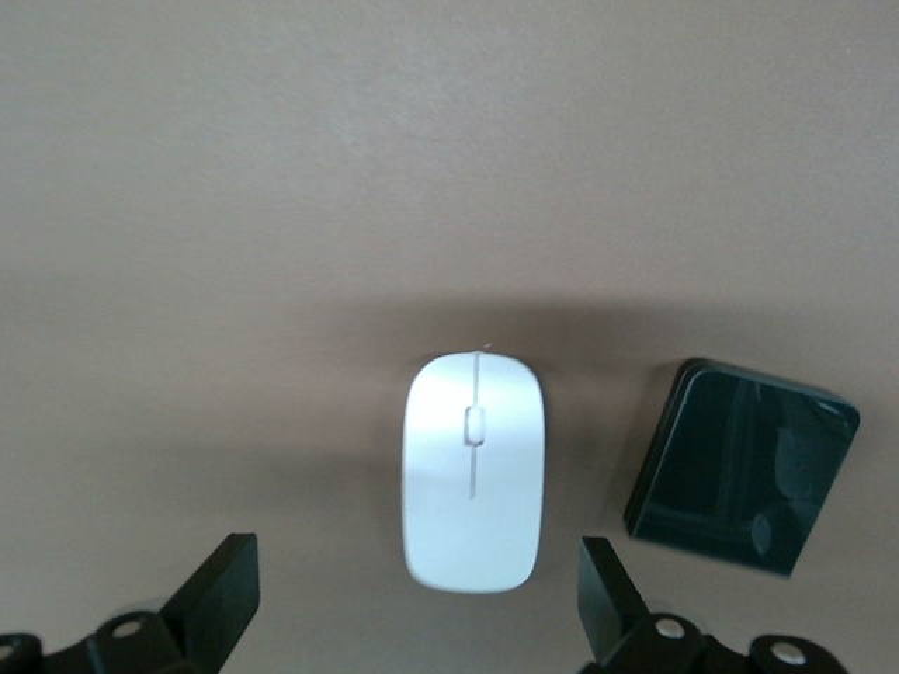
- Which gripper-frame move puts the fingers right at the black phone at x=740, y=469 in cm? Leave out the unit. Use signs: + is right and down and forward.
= [+13.2, -0.3, +6.6]
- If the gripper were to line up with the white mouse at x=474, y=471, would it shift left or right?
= right
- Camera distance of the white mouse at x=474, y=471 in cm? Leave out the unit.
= 22.7
